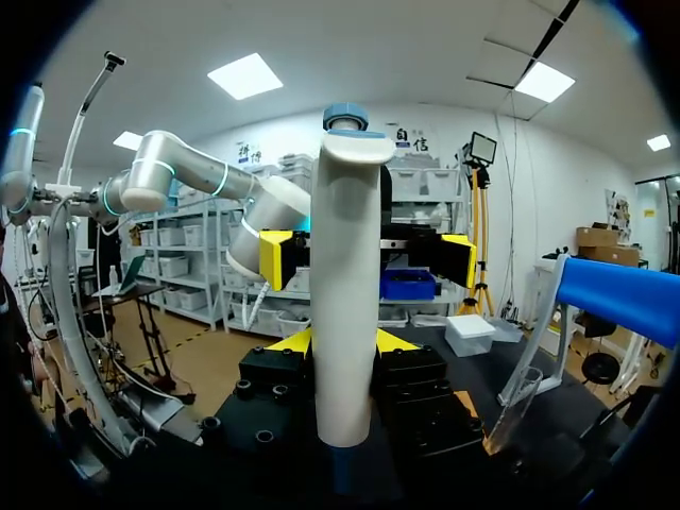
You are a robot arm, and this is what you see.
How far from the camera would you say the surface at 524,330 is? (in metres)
I'd estimate 1.823 m.
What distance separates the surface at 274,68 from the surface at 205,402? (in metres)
Estimated: 2.758 m.
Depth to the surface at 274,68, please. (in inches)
The depth is 59.7 in.
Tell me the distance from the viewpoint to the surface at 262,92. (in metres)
The depth is 1.898 m.
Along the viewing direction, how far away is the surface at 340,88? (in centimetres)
Roughly 195.6 cm from the viewpoint.
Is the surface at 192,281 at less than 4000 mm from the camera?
Yes
